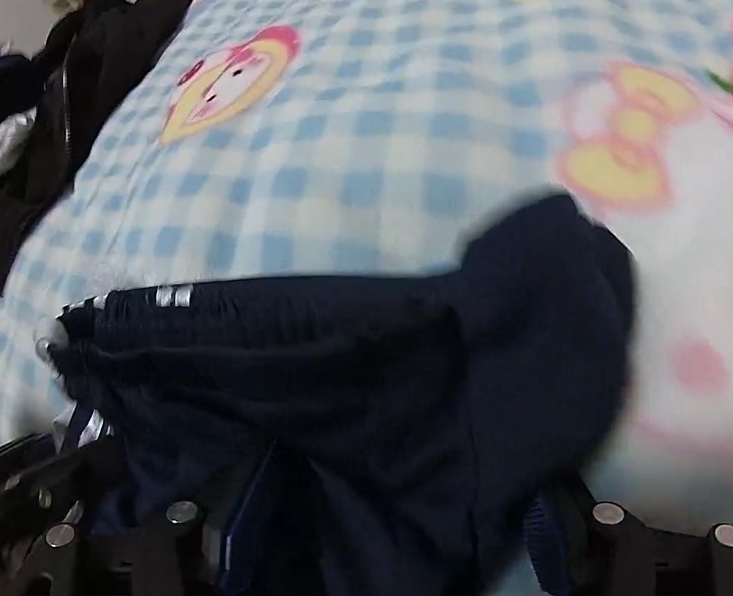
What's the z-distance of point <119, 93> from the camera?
About 31.1 centimeters
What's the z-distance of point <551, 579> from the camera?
About 6.5 centimeters
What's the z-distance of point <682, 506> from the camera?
About 6.9 centimeters
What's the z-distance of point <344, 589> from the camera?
About 8.8 centimeters
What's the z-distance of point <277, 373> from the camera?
About 9.9 centimeters
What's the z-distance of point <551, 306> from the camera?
About 9.2 centimeters
